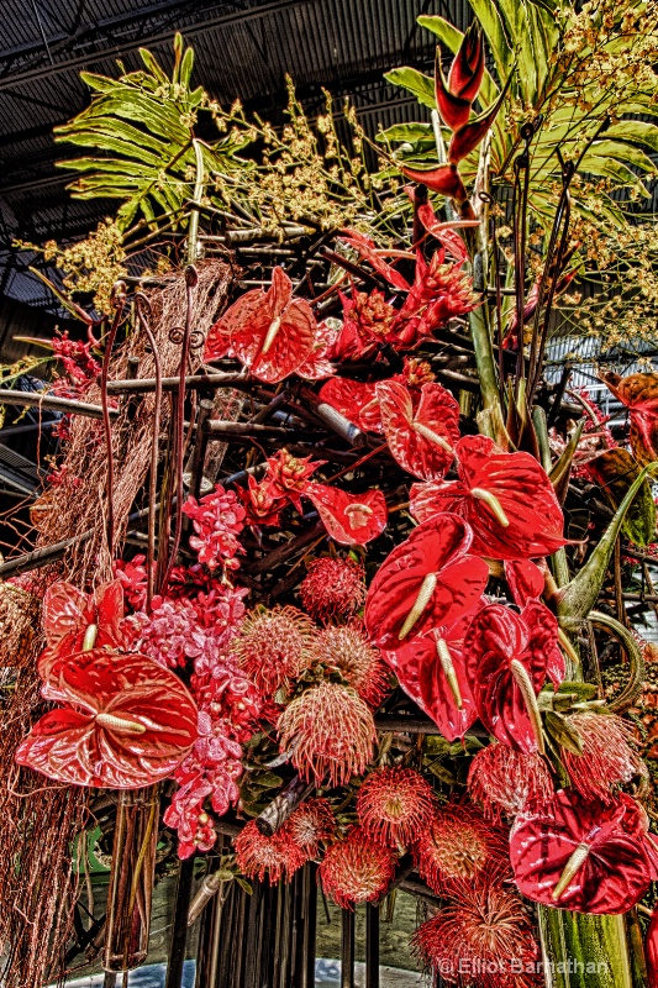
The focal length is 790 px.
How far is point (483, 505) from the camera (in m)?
0.76
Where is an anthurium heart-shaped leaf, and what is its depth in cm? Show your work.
Position in the image: (579, 855)
Opposite edges: (511, 833), (649, 879)
Size in pixels = √((649 - 511)² + (879 - 833)²) = 145 px
Actual size ≈ 14.0 cm
Distance from the camera = focal length · actual size / size in pixels = 790 · 14.0 / 145 = 76.3 cm
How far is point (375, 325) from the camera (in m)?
1.06
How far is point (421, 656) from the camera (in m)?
0.78
